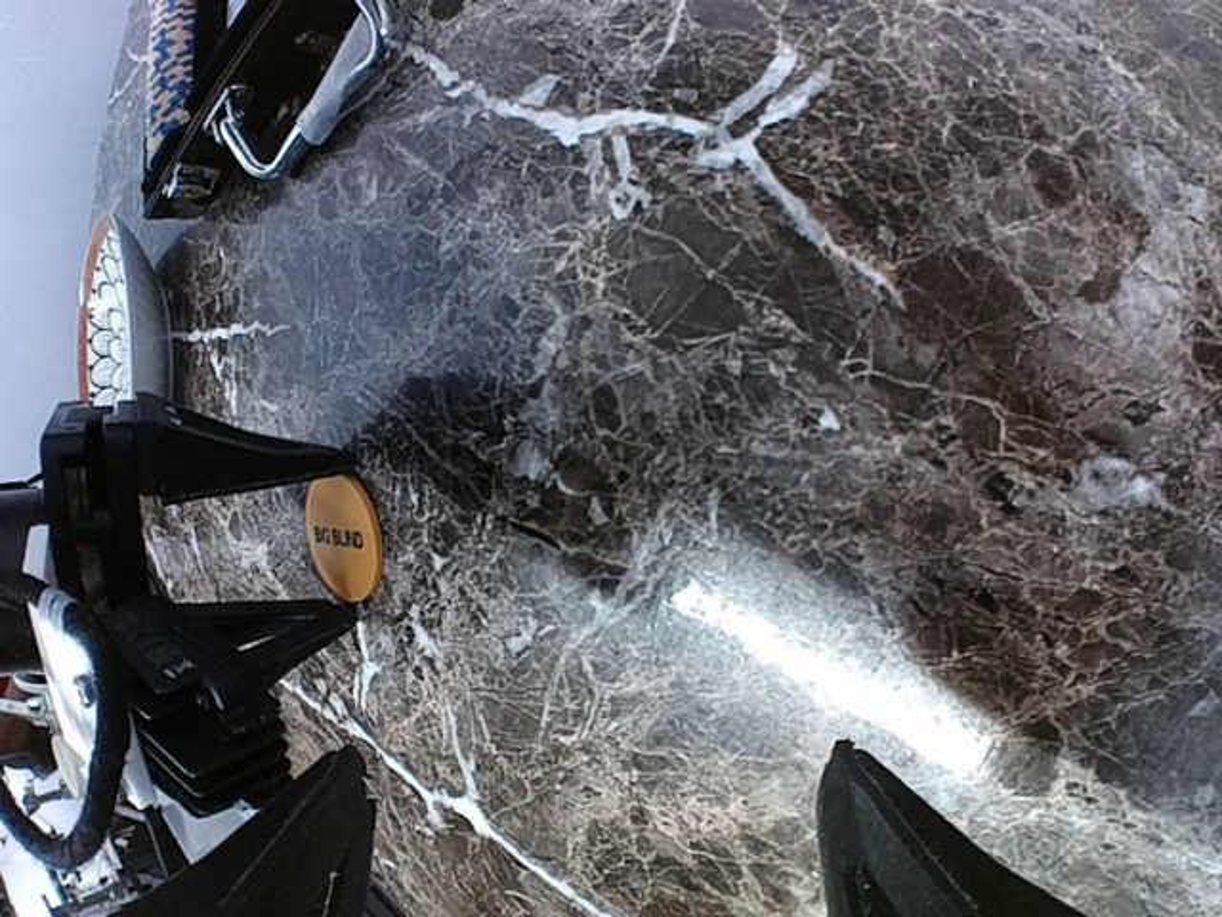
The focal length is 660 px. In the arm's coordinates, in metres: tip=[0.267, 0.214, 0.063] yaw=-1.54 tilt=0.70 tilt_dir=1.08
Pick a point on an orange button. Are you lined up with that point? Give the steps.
Orange button: at (340, 516)
Going straight down, the gripper lands at: (741, 671)
Offset right in the picture ≈ -0.151 m
Offset up in the picture ≈ 0.017 m
Picture right, in the arm's axes = (cos(yaw), sin(yaw)) = (cos(-1.54), sin(-1.54)) = (0.031, -1.000)
Picture up, in the arm's axes = (-sin(yaw), cos(yaw)) = (1.000, 0.031)
Move = offset right × picture right + offset up × picture up = -0.151 × (0.031, -1.000) + 0.017 × (1.000, 0.031) = (0.012, 0.152) m
New position = tip + move = (0.267, 0.214) + (0.012, 0.152) = (0.279, 0.366) m
Length of the move = √(0.012² + 0.152²) = 0.152 m
Lined up (within 0.02 m)? 0.152 ≥ 0.02, so no
